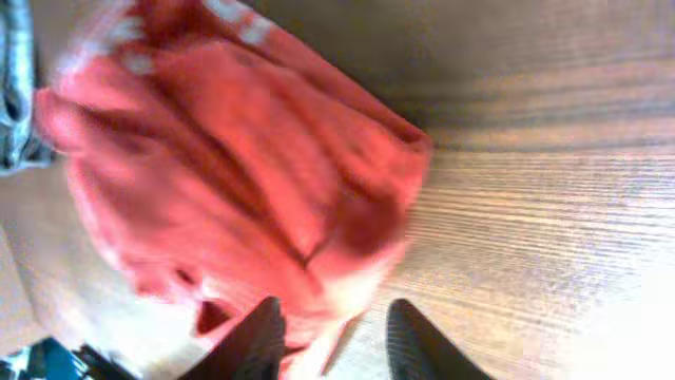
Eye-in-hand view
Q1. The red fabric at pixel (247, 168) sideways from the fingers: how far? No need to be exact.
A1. 4 centimetres to the left

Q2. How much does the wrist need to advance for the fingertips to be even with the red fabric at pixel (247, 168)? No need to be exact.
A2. 8 centimetres

